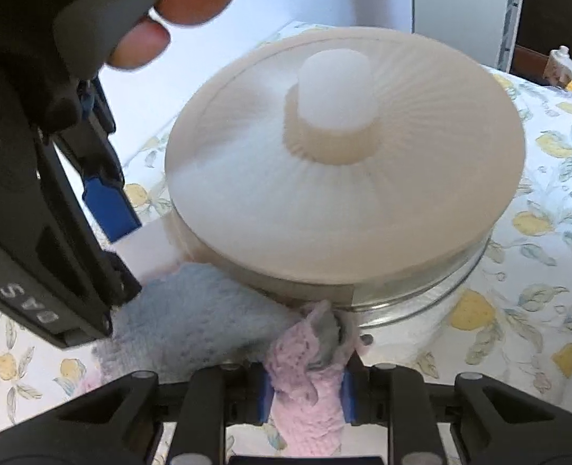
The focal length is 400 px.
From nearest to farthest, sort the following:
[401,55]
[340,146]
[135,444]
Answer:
[135,444] → [340,146] → [401,55]

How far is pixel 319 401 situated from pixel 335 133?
0.289ft

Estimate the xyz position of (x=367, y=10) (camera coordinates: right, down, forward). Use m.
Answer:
(0.158, -0.453, 0.703)

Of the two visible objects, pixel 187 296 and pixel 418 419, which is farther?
pixel 187 296

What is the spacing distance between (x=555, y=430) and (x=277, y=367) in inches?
3.03

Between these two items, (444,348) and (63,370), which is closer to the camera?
(444,348)

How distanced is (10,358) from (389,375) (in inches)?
15.24

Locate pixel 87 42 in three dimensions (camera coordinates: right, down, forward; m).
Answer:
(-0.054, -0.052, 0.088)

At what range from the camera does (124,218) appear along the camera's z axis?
16.4 centimetres

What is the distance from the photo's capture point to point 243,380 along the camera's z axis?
102 mm

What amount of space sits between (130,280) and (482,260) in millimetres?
254

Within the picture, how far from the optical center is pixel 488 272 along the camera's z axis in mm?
272

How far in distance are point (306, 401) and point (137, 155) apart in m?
0.390

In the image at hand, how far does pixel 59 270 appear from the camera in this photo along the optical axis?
94 millimetres

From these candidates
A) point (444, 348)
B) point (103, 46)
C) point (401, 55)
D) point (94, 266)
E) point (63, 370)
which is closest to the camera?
point (103, 46)

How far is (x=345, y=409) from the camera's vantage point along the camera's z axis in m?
0.106

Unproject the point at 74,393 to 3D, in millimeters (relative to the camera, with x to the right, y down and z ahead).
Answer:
(-180, 132, 279)

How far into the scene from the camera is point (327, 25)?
626 mm

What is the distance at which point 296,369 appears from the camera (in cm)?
10.9

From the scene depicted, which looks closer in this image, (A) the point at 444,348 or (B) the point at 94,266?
(B) the point at 94,266

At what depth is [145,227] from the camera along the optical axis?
0.539 feet

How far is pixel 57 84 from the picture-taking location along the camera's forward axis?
92 mm

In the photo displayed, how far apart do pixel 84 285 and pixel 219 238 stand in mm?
47
